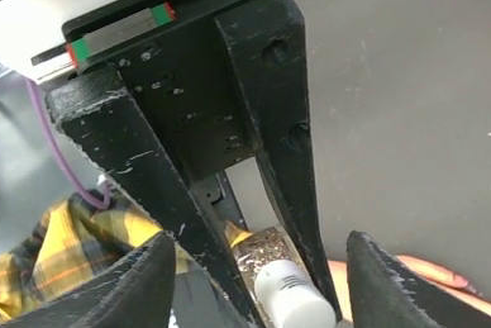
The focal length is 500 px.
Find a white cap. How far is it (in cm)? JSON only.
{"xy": [304, 318], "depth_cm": 13.0}
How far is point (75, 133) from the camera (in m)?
0.129
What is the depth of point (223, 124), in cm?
18.7
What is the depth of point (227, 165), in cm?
21.8
